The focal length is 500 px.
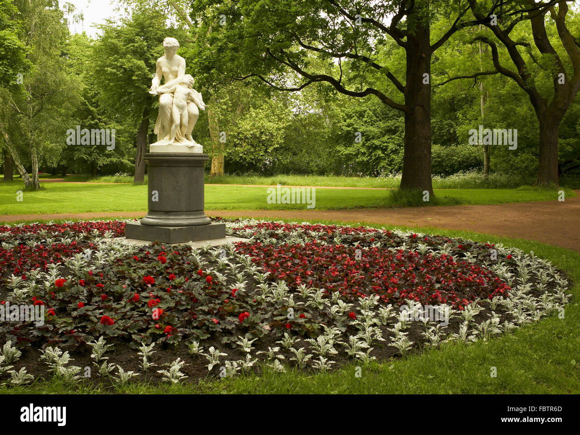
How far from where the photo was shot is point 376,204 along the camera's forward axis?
1795cm

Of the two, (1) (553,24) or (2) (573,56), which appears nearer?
(2) (573,56)

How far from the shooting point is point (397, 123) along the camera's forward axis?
1677 inches

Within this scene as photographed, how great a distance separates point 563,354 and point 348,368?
6.35ft

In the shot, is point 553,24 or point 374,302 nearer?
point 374,302

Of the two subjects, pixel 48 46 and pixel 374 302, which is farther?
pixel 48 46

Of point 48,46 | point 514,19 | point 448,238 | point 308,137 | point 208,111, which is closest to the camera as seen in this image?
point 448,238

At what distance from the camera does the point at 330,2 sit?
54.9 feet

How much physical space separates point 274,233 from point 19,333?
5.83m

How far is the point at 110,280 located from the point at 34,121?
2417 cm

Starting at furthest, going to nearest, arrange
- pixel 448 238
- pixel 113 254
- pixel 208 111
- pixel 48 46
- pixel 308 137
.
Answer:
1. pixel 308 137
2. pixel 208 111
3. pixel 48 46
4. pixel 448 238
5. pixel 113 254

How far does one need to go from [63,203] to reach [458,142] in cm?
3137

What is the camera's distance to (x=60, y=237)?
9056 millimetres

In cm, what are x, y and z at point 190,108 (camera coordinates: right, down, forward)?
(-181, -198, 905)

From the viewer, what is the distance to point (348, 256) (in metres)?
7.73

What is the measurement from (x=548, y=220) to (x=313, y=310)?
10.7 metres

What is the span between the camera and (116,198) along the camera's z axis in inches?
866

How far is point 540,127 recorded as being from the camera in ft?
79.5

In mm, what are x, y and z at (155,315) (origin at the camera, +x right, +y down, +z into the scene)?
(-1309, 948, 4843)

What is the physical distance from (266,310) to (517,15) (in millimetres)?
23426

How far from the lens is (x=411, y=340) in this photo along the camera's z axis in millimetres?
4837

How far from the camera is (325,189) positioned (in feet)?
93.1

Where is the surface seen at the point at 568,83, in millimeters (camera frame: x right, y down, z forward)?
(13070, -6302, 23392)
